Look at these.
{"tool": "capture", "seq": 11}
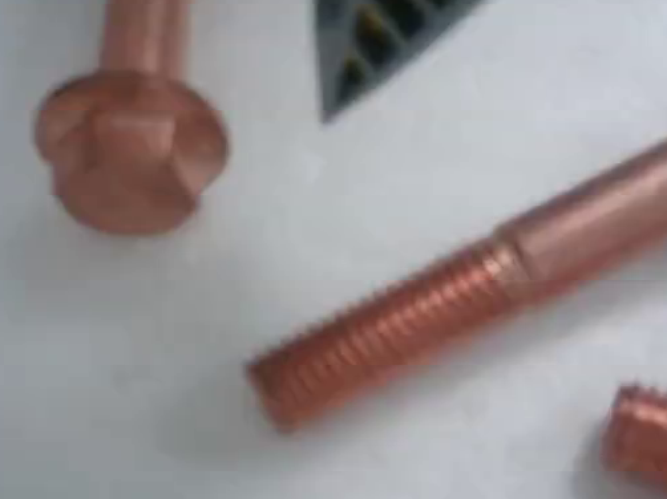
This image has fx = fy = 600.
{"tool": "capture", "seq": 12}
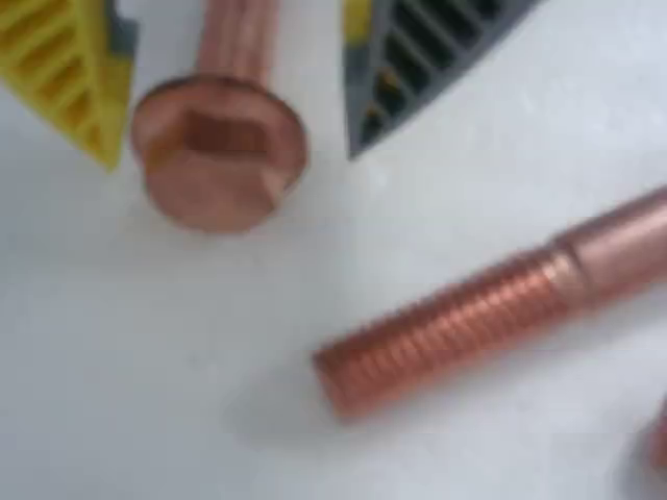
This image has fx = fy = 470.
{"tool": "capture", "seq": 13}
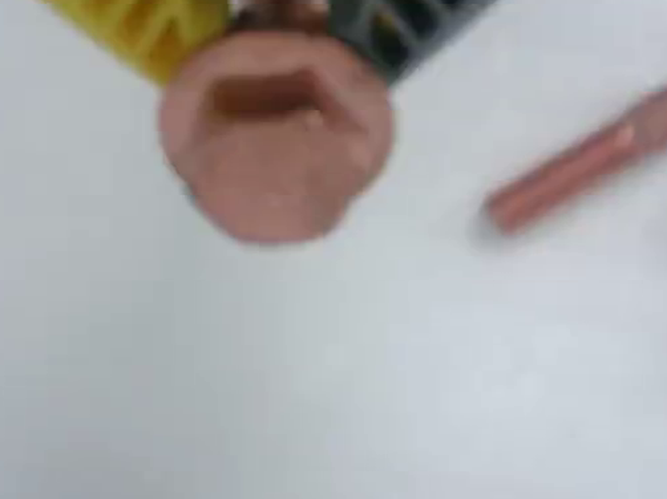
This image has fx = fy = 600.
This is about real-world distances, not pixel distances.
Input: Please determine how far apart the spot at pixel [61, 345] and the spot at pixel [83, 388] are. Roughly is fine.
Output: 2 cm.
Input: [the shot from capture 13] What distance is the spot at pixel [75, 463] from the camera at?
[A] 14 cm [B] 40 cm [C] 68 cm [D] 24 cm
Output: D
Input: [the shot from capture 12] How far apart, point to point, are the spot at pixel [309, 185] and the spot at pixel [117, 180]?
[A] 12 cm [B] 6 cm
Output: B
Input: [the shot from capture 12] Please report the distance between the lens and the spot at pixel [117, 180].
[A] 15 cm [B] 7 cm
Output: A
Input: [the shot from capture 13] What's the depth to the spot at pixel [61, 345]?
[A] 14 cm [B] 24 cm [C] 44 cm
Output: B
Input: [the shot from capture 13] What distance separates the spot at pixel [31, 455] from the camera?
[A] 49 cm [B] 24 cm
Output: B
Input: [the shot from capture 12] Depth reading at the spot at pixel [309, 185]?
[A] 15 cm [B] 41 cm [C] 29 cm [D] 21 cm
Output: A
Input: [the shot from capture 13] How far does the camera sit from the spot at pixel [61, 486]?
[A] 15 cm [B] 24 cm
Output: B
